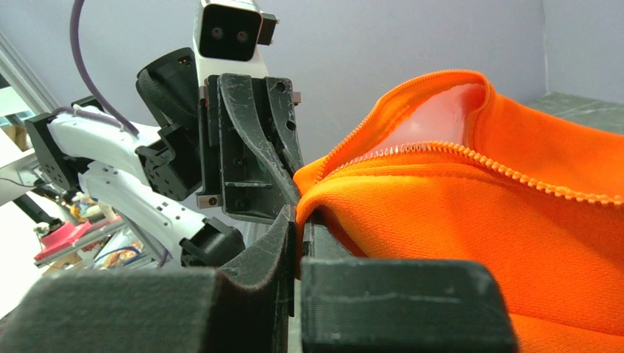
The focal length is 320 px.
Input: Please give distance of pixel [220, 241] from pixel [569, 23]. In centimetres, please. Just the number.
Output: 77.7
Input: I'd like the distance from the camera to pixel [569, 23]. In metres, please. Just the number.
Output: 0.631
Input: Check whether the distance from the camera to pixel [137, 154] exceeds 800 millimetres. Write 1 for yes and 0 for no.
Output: 0
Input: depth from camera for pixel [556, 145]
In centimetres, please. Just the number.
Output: 21.2
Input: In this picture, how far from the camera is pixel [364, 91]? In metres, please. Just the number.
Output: 0.706
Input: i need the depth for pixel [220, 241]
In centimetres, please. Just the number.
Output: 45.7
